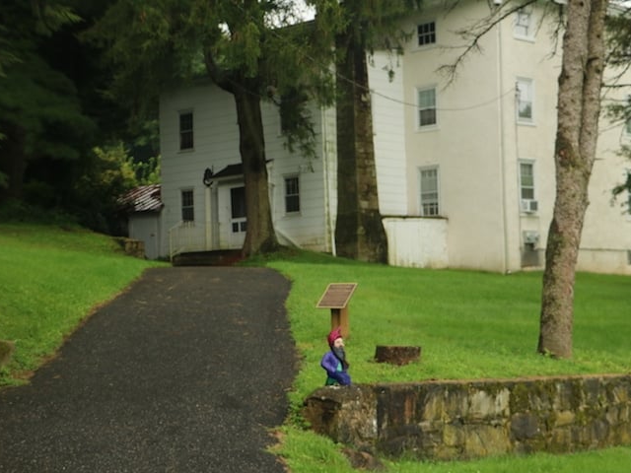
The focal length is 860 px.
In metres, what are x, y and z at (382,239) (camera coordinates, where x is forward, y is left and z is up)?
(26.66, -2.05, -0.11)

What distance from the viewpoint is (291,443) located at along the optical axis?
311 inches

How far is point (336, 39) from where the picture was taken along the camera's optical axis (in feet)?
84.7

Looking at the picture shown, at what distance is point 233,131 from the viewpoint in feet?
98.1

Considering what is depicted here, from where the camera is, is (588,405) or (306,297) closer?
(588,405)

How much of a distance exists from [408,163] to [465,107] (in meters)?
2.64

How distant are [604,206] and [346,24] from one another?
13.4 m

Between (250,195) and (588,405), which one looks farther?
(250,195)

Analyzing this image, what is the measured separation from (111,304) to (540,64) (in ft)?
61.3

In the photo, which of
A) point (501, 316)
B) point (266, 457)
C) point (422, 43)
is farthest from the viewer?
point (422, 43)

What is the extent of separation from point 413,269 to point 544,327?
12.1 metres

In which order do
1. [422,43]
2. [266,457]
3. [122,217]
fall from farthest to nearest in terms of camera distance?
1. [122,217]
2. [422,43]
3. [266,457]

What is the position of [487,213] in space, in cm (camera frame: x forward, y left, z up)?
(2716, -541, 73)

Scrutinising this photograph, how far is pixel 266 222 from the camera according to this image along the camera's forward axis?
25233mm

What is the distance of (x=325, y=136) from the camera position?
27188 millimetres

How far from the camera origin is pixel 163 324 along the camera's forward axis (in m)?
13.7

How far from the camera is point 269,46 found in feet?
70.8

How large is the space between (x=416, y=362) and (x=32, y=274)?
352 inches

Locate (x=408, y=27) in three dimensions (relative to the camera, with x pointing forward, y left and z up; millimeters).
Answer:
(29160, -3143, 7068)

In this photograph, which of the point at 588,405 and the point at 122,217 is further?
the point at 122,217

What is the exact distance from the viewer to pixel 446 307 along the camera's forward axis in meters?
16.6

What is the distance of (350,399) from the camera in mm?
8422

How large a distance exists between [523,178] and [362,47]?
678 centimetres
